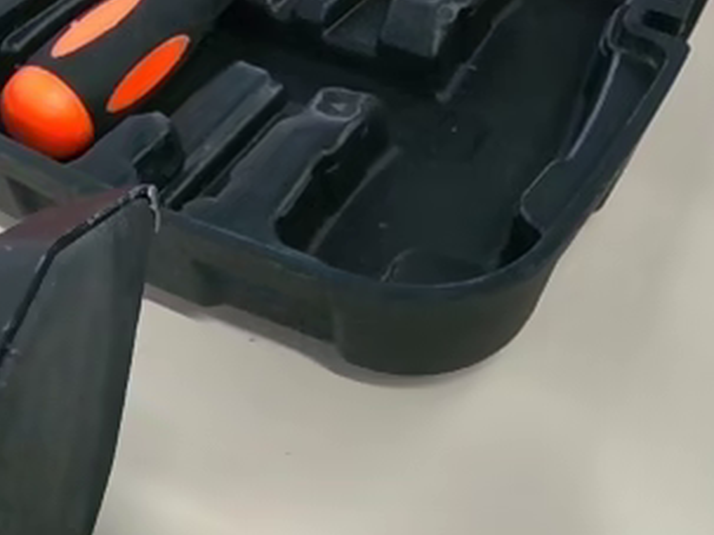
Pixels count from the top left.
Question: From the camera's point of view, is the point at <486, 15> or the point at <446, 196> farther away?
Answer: The point at <486, 15>

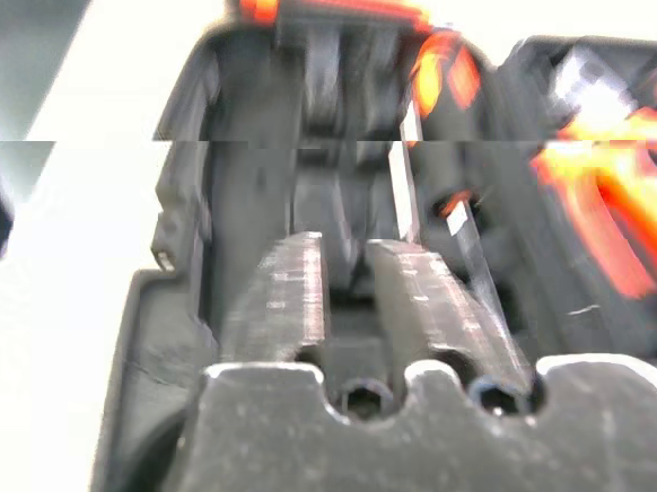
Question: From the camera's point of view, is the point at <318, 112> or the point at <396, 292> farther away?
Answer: The point at <318, 112>

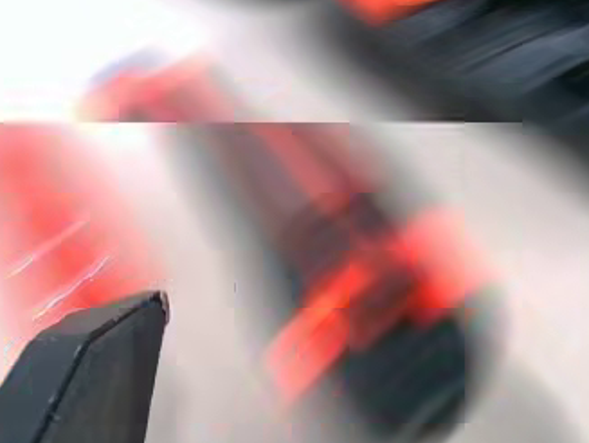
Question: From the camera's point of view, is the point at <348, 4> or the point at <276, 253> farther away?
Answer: The point at <348, 4>

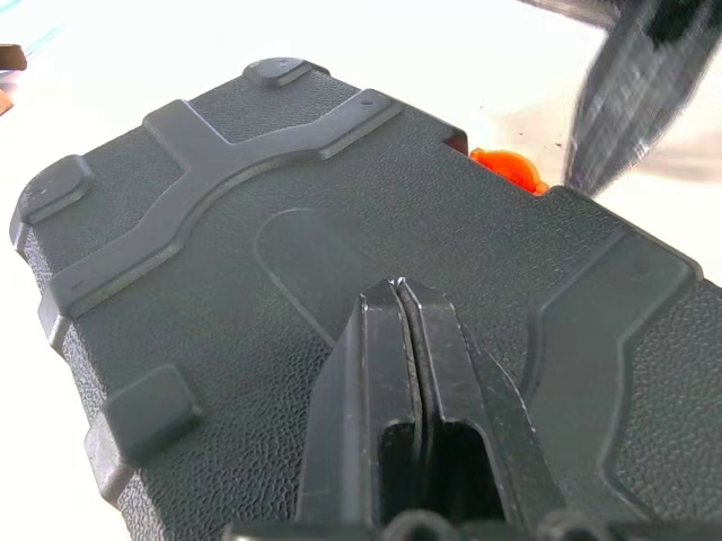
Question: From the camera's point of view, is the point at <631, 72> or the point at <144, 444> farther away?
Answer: The point at <631, 72>

